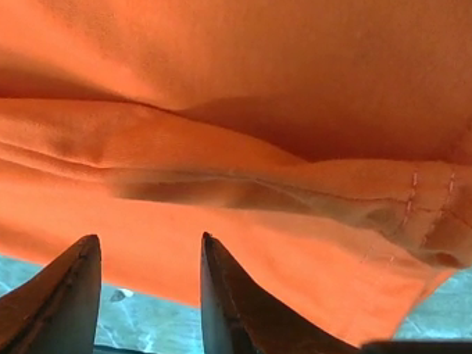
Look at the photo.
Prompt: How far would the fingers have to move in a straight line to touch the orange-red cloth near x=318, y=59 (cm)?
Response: 6.9 cm

